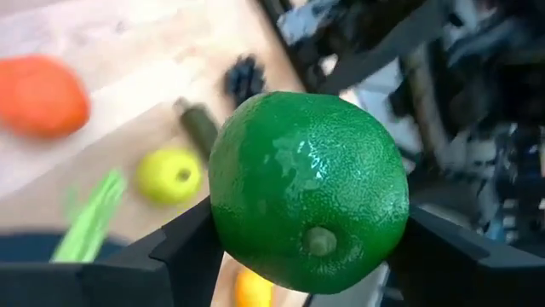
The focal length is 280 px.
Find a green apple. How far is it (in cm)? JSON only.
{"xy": [169, 173], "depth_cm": 29.8}
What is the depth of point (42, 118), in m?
0.229
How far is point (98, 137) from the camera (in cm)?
30.9
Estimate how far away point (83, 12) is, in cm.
31.4
